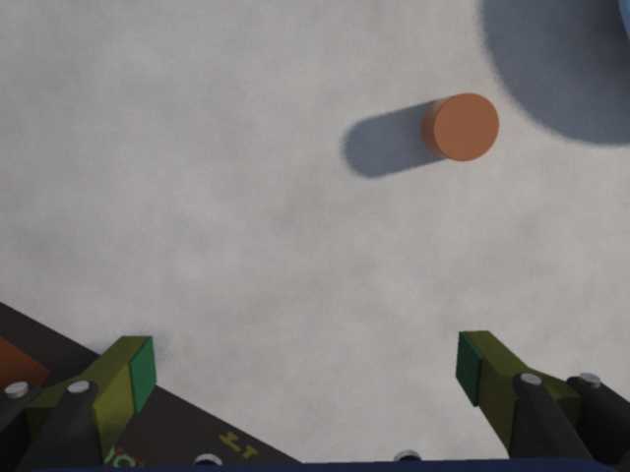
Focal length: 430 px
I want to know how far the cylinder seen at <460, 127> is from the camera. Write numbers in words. one hundred seventy-nine millimetres
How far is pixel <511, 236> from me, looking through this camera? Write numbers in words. two hundred thirteen millimetres
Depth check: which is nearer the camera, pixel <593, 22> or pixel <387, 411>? pixel <593, 22>
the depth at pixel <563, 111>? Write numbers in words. one hundred ninety-eight millimetres
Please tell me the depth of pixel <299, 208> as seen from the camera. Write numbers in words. two hundred nine millimetres
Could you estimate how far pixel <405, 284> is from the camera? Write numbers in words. two hundred nineteen millimetres
